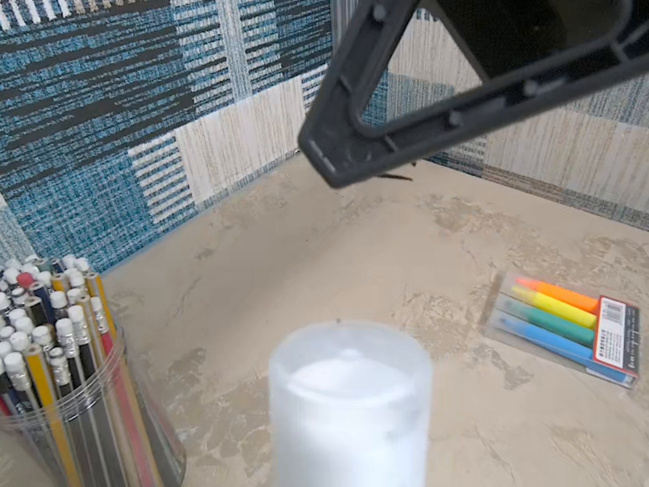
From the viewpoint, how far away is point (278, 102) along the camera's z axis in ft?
2.41

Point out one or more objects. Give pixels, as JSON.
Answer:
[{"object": "white glue stick", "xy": [350, 430]}]

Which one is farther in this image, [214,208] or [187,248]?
[214,208]

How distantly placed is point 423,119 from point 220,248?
0.50m

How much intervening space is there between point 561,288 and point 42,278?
0.46 meters

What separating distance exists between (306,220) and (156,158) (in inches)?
8.34

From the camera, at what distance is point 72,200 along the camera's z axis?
53.2 cm

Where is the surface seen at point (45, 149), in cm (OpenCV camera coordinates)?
(-30.1, -9.3, 49.5)

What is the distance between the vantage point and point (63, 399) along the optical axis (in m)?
0.23

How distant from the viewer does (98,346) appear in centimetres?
24.6

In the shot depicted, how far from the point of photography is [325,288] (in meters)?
0.50

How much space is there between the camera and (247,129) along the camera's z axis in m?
0.70

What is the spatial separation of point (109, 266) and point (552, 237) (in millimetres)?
582

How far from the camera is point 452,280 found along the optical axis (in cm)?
50.0

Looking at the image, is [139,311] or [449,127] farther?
[139,311]

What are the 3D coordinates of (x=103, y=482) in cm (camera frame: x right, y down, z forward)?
(-14.1, 14.4, 28.0)

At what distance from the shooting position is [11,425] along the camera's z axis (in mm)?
231

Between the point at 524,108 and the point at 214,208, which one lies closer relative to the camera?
the point at 524,108
